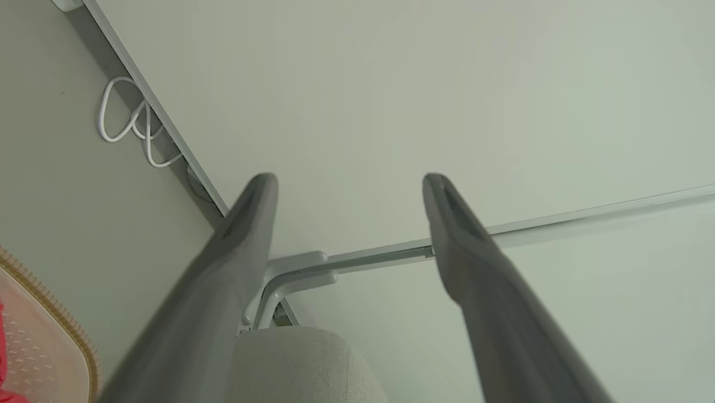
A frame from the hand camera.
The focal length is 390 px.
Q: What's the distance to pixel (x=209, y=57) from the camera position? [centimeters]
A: 65.1
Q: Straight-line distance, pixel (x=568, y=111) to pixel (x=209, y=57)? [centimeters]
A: 65.4
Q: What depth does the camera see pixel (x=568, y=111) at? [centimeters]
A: 69.3
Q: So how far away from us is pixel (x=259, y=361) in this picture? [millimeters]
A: 691
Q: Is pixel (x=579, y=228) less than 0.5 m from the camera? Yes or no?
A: No.
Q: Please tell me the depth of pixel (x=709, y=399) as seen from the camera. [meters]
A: 1.308
